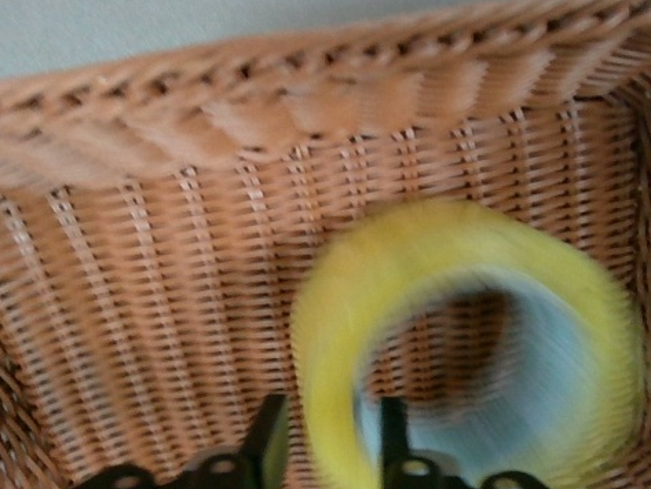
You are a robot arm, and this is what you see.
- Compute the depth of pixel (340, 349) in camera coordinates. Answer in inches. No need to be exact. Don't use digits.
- Seven inches
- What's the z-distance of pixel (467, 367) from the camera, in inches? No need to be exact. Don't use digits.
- Ten inches
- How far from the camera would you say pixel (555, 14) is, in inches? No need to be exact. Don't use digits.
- Six inches
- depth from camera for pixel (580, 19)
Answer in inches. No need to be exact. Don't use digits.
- Six inches
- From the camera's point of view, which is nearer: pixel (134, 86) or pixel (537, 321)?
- Pixel (134, 86)
